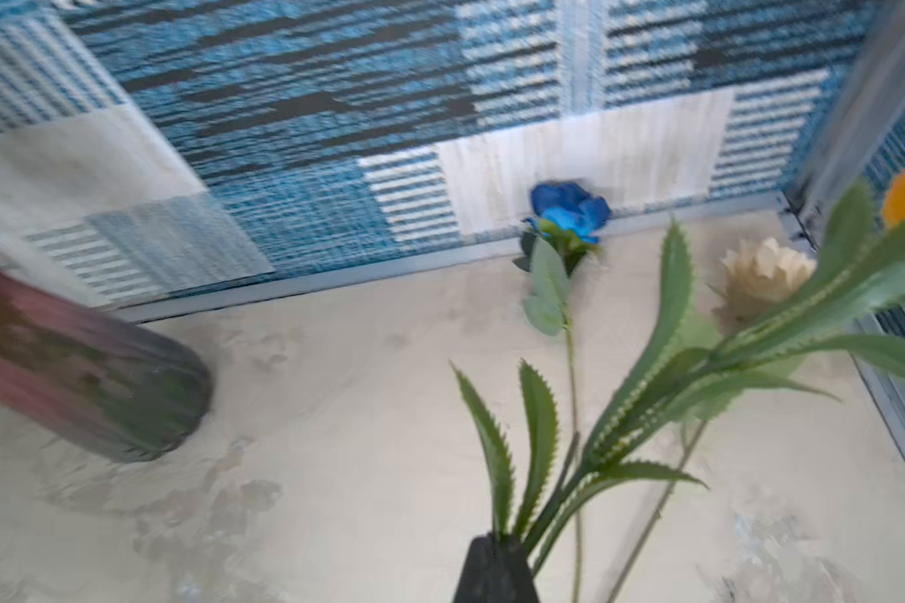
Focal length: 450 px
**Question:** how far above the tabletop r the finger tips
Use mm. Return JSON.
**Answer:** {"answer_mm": 253}

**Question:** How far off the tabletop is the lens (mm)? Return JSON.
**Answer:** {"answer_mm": 358}

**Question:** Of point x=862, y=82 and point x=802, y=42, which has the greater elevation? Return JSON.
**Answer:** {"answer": "point x=802, y=42"}

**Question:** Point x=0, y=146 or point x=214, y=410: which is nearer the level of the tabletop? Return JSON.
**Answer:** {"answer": "point x=214, y=410"}

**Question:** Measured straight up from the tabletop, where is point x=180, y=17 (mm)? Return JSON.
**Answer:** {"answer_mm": 230}

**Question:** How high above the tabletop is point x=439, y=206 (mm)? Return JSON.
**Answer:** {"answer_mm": 37}

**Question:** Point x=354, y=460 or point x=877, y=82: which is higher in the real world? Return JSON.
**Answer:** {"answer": "point x=877, y=82"}

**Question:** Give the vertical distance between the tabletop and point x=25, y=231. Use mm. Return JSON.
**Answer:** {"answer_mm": 100}

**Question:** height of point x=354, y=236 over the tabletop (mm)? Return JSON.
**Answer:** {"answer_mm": 19}

